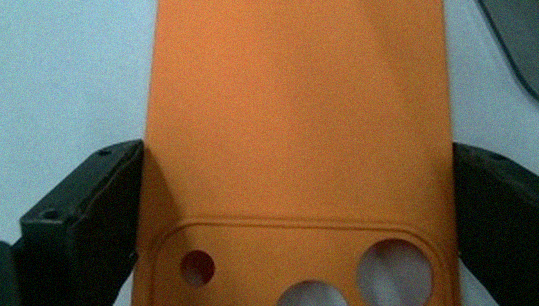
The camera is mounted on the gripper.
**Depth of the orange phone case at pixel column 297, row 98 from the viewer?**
8.3 centimetres

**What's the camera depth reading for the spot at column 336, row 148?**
8.1 centimetres

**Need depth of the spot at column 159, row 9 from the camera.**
8.8 centimetres

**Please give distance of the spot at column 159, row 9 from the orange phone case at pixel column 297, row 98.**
3.8 centimetres

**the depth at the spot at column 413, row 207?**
8.0 centimetres

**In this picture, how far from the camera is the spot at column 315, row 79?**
8.4 centimetres

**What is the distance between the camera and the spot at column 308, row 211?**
7.9 centimetres

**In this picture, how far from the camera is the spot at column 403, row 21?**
8.7 centimetres

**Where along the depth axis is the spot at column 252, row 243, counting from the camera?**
7.7 centimetres

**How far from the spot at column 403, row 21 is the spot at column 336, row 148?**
3.3 centimetres

